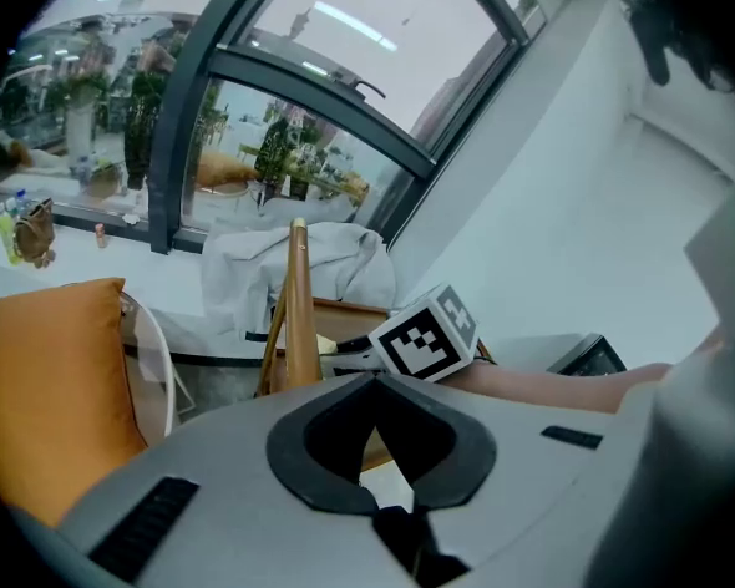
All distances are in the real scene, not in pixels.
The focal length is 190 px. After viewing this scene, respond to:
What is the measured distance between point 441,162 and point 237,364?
121.8 centimetres

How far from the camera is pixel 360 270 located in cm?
63.5

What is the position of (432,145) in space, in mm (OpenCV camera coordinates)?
(262, -594, 602)

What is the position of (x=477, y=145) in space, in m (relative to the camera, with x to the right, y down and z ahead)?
(0.412, -0.551, 0.520)

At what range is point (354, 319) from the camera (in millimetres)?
399

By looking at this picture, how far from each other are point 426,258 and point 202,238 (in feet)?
2.90

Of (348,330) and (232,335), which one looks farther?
(232,335)

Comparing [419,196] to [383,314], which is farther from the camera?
[419,196]

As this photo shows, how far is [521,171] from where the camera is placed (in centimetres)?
45.4

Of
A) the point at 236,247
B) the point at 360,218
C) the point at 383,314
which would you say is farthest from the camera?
the point at 360,218

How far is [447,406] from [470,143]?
85.9 cm

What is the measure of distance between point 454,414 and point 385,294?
611 mm

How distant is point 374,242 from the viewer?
0.66 meters

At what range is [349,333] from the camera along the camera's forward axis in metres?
0.37

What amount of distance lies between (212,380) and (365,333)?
2.553 feet

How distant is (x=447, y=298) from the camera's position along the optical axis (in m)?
0.16

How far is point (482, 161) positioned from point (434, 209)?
0.26 metres

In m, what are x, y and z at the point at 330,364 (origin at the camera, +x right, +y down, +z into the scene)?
(-0.043, 0.083, 0.213)

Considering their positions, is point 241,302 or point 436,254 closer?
point 241,302

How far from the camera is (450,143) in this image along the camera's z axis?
0.58 meters

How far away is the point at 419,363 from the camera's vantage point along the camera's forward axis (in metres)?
0.15

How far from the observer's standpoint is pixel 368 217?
98.6 centimetres

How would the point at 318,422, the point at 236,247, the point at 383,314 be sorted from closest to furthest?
the point at 318,422
the point at 383,314
the point at 236,247
